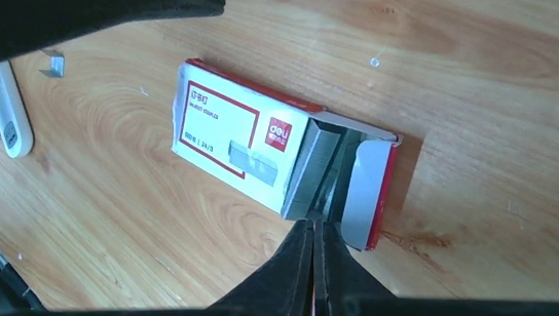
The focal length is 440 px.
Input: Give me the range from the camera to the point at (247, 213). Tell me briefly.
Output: Its depth is about 18.7 cm.
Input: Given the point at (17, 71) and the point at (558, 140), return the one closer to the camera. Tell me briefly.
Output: The point at (558, 140) is nearer.
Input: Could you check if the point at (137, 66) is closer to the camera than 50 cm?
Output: yep
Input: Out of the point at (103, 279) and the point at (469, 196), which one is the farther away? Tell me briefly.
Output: That's the point at (103, 279).
